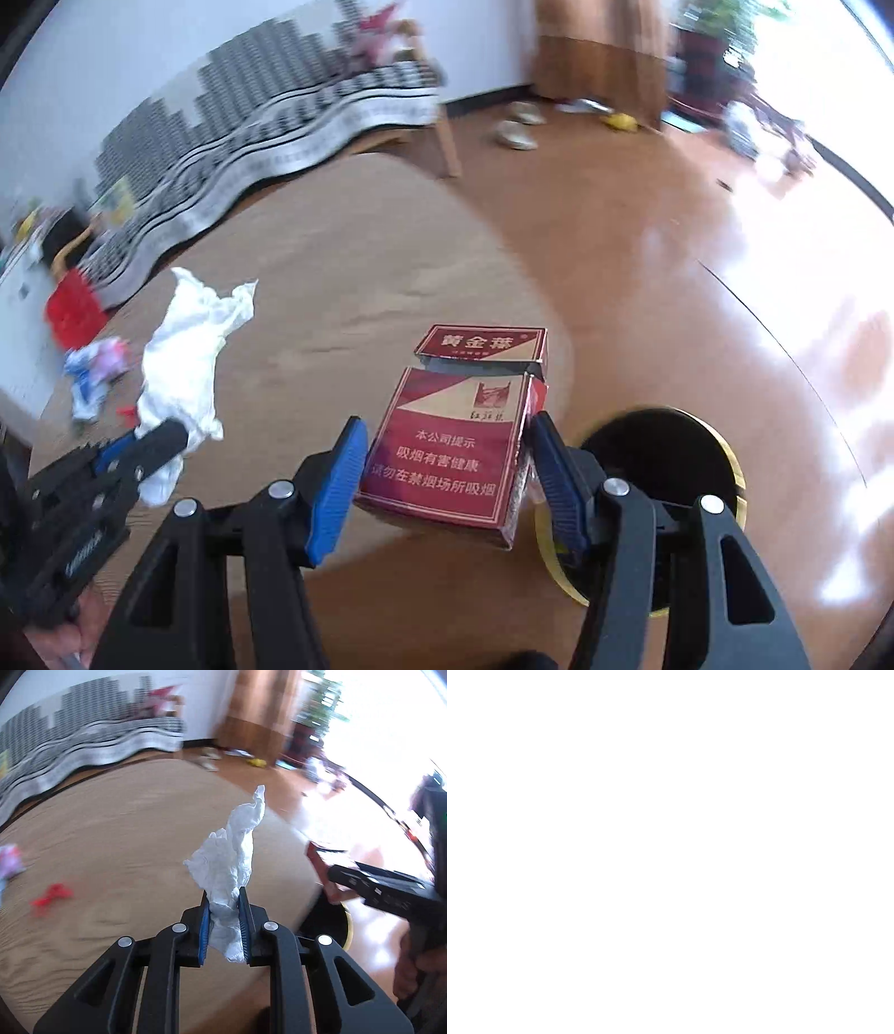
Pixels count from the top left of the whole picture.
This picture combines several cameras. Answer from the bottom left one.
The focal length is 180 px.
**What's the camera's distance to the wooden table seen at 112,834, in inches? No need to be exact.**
9 in

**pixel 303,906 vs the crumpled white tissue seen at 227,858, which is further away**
Pixel 303,906

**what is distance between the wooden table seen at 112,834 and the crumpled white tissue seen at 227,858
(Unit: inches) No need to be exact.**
8 in

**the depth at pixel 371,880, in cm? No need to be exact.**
10 cm

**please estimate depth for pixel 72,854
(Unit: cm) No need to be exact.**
20 cm

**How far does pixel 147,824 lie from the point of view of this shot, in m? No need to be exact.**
0.26 m

